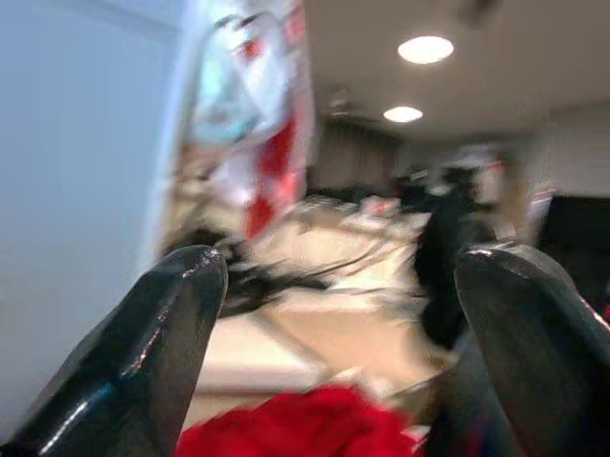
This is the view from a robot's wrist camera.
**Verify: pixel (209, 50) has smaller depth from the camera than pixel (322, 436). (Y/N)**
Y

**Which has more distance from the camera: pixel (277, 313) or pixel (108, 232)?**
pixel (277, 313)

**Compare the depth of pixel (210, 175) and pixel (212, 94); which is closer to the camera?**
pixel (212, 94)

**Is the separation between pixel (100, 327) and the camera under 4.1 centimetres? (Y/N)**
N

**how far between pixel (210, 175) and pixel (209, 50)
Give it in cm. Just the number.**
11.0

